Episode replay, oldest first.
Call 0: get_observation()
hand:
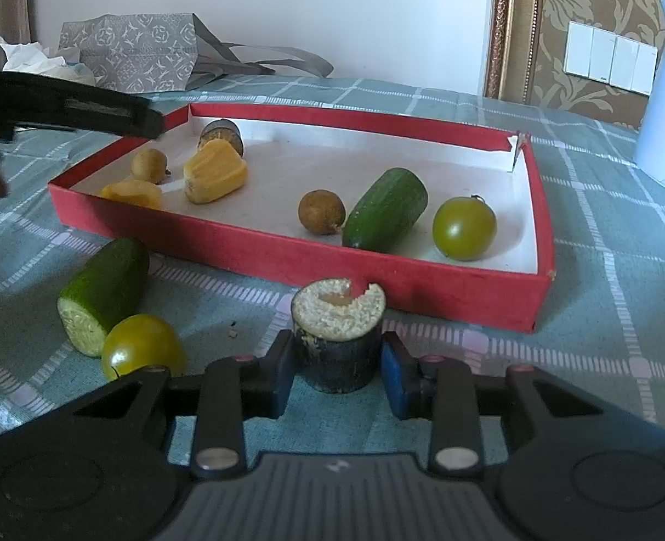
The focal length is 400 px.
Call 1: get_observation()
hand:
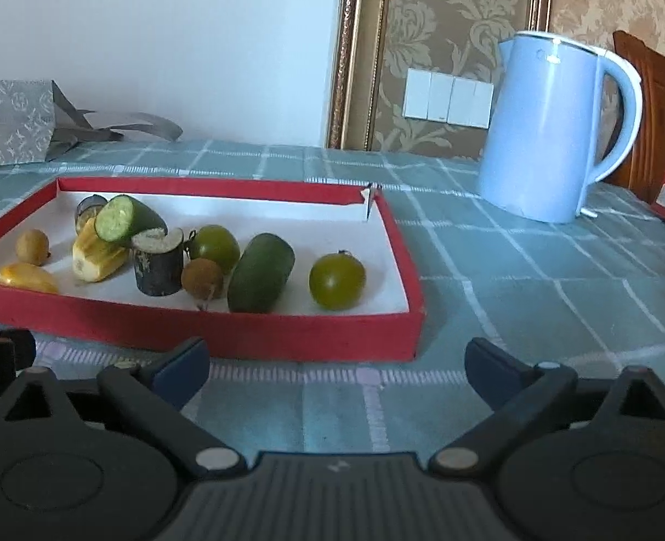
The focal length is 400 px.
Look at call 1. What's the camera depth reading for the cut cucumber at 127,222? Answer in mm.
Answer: I'd say 239 mm.
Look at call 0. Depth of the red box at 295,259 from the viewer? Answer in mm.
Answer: 189 mm, roughly.
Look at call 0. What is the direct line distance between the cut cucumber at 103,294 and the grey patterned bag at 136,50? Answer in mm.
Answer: Somewhere around 517 mm.
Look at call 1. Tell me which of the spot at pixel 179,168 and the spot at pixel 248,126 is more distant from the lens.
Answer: The spot at pixel 248,126 is further away.
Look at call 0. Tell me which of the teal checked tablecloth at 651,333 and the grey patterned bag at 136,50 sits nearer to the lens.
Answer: That would be the teal checked tablecloth.
